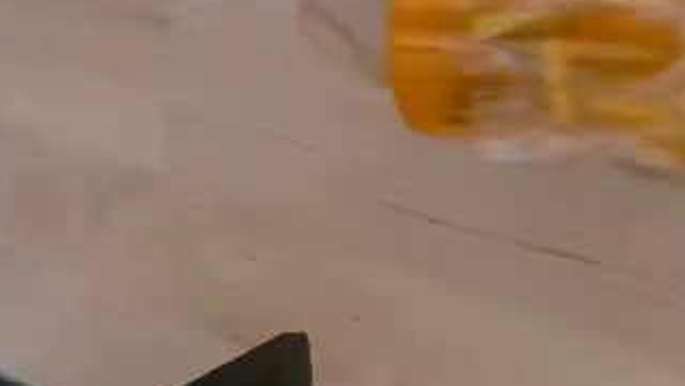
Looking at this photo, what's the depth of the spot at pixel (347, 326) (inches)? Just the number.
8
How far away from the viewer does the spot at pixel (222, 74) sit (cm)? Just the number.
19
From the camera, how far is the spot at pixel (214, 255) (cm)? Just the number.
21
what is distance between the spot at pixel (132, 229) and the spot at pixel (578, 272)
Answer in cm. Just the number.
13
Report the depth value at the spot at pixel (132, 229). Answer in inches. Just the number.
9
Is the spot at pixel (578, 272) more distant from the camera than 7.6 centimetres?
yes
